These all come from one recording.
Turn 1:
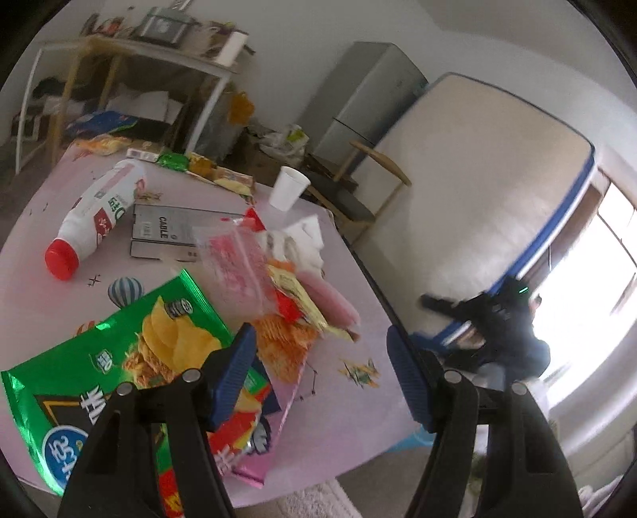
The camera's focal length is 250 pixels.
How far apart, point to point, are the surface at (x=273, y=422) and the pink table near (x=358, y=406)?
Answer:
~117 mm
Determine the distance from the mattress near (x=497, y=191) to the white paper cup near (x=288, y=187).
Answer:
Just about 1263 mm.
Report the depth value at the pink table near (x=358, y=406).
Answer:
Somewhere near 247 mm.
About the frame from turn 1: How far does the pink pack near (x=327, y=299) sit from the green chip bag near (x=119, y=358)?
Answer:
It's about 194 mm.
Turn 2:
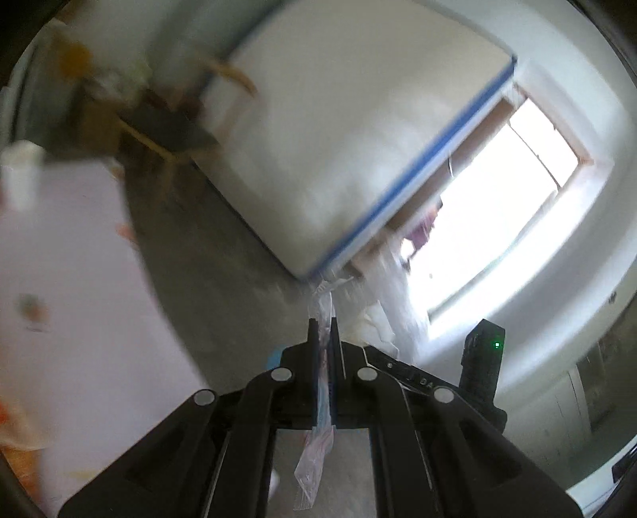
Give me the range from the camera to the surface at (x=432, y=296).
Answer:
It's 2580 mm away.
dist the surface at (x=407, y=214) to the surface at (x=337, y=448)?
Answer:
Straight line: 1894 mm.
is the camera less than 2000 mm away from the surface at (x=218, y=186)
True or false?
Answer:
true
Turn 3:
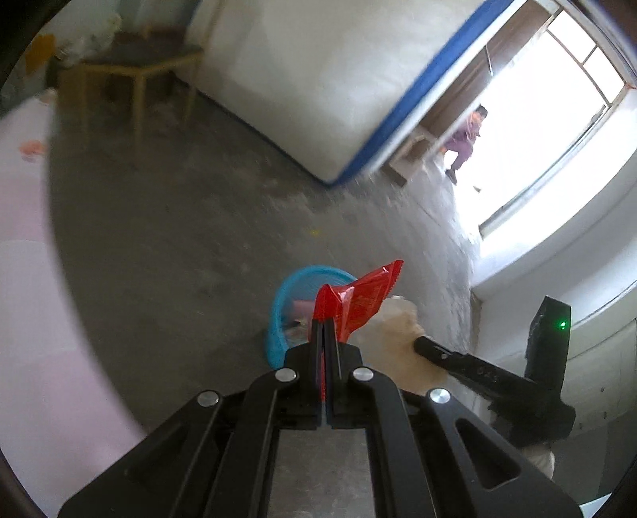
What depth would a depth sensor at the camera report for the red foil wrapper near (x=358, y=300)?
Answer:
Around 150 mm.
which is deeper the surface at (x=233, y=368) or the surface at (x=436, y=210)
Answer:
The surface at (x=436, y=210).
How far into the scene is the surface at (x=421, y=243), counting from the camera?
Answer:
Looks like 1148 mm.
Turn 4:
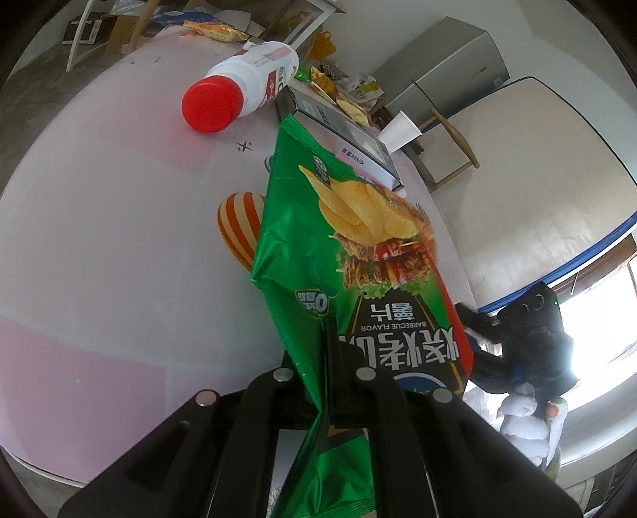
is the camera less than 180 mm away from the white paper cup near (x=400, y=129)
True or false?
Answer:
false
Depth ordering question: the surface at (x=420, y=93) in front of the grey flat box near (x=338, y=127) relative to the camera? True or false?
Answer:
false
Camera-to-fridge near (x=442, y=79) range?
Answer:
About 1261 mm.
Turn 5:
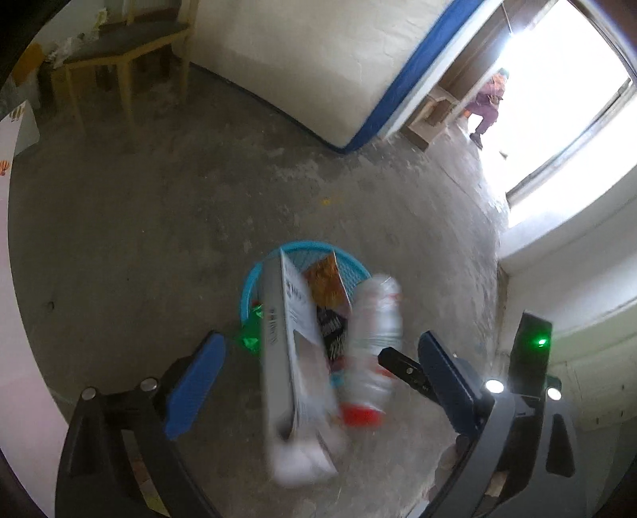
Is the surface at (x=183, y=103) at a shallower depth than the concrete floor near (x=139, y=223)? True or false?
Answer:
false
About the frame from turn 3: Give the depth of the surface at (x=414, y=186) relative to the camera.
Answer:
It's roughly 1483 mm from the lens.
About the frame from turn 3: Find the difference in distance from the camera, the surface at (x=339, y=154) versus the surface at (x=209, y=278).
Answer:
By about 281 mm.
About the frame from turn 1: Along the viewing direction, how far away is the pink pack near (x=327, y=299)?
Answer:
242 mm.
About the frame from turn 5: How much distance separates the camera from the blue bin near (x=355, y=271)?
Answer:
Close to 450 mm.
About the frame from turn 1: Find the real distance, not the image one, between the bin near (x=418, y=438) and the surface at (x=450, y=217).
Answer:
Best guess: 1173 mm.
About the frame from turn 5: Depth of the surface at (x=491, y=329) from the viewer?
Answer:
Somewhere near 819 mm.
